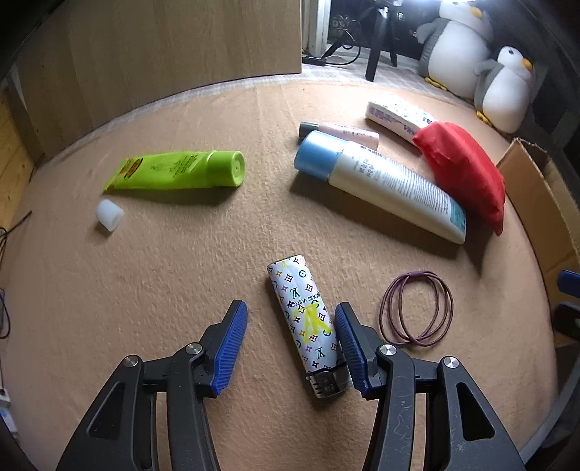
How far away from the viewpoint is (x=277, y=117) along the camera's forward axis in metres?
0.207

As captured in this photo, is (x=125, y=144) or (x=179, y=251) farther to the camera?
(x=125, y=144)

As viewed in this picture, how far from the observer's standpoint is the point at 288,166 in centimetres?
17.3

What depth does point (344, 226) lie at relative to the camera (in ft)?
0.492

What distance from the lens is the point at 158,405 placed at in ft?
0.312

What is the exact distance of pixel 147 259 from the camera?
0.138 m

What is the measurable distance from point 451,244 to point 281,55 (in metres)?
0.335

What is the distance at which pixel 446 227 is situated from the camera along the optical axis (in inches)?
5.12

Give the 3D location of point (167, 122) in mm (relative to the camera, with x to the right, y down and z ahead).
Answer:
(-153, -154, 213)

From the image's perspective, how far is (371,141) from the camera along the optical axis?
0.555 ft

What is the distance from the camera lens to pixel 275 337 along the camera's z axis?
11.9 centimetres

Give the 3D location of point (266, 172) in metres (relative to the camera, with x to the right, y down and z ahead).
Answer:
(-0.020, -0.060, 0.171)

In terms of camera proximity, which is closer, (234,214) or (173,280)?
(173,280)

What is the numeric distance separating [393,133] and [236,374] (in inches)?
10.18

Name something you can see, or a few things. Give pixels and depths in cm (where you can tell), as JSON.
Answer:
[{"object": "tripod", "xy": [376, 49]}, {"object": "blue cap", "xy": [319, 154], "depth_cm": 14.6}, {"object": "wooden panel", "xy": [163, 54]}, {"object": "patterned white lighter", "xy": [304, 319], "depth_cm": 11.1}, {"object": "green tube", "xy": [178, 170], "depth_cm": 15.5}, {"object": "red pouch", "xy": [463, 170], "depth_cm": 12.6}]

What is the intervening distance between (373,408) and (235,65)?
1.365 ft

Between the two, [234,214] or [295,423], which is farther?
[234,214]

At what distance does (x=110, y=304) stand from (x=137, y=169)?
0.402 ft
